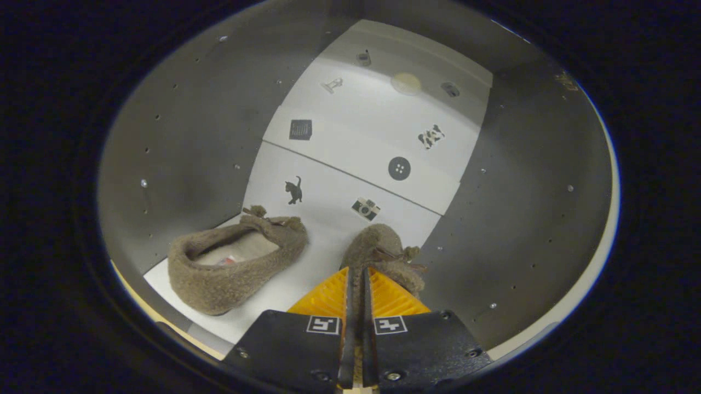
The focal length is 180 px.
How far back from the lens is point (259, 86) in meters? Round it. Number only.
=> 0.15
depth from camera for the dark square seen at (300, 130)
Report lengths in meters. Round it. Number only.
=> 0.26
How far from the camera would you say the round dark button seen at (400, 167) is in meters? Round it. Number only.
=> 0.27
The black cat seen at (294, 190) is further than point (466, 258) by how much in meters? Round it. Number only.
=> 0.09
